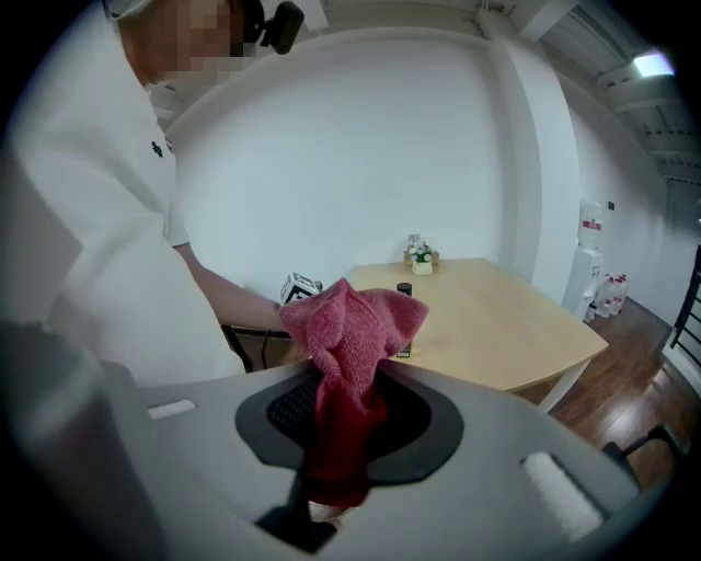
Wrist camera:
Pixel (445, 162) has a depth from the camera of 87.9 centimetres.
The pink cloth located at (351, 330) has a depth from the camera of 9.0 centimetres.
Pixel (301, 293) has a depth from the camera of 33.6 centimetres.
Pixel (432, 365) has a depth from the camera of 36.9 centimetres.
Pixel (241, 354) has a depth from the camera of 130.5 centimetres.
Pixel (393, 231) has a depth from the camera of 110.9 centimetres.
